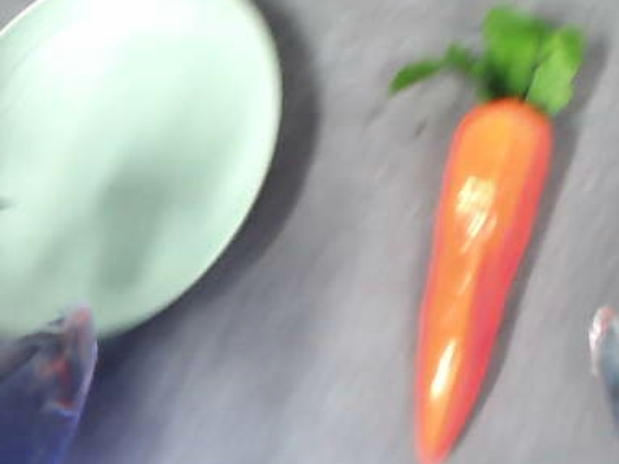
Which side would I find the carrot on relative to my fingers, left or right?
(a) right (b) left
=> (a) right
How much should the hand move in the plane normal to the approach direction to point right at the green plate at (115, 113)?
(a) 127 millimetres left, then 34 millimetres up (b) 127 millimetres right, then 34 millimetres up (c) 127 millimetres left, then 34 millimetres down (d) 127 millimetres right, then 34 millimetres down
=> (c) 127 millimetres left, then 34 millimetres down
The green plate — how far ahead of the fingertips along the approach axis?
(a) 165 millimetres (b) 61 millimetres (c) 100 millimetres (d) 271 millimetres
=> (d) 271 millimetres
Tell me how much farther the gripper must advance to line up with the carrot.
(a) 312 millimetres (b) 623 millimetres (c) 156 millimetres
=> (c) 156 millimetres
